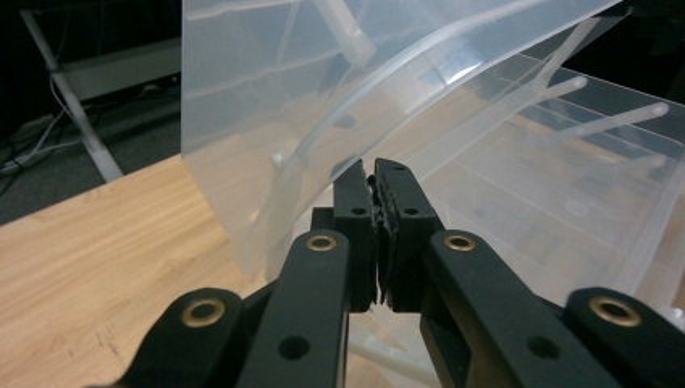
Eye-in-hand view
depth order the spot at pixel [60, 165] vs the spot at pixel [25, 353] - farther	the spot at pixel [60, 165]
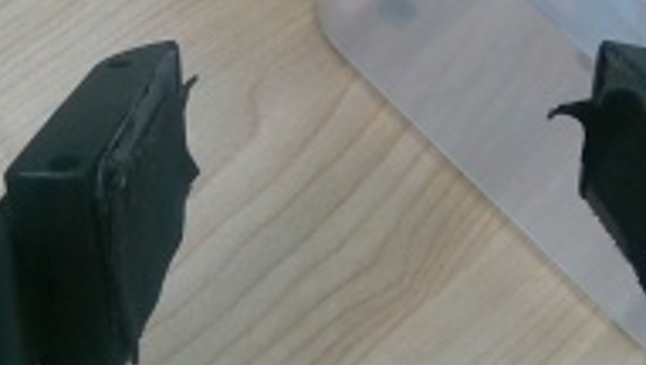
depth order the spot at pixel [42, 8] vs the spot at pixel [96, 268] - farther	the spot at pixel [42, 8]
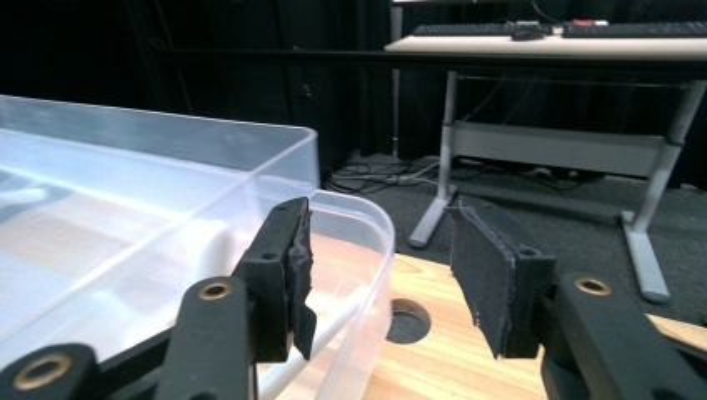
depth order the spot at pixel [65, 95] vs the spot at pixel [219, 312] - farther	the spot at pixel [65, 95]
